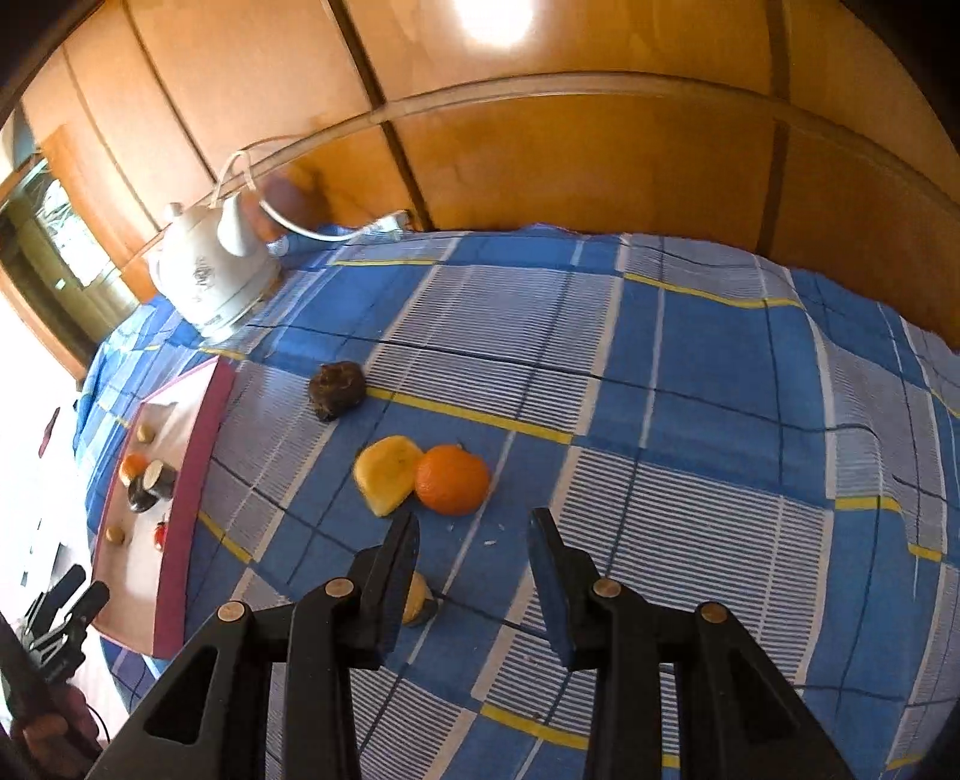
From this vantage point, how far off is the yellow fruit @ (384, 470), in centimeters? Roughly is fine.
approx. 20 centimeters
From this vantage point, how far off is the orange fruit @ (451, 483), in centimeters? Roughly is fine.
approx. 18 centimeters
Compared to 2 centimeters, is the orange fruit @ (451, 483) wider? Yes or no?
yes
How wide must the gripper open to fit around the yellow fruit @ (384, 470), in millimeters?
approx. 43 millimeters
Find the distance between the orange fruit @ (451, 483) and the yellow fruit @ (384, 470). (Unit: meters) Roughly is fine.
approx. 0.04 meters
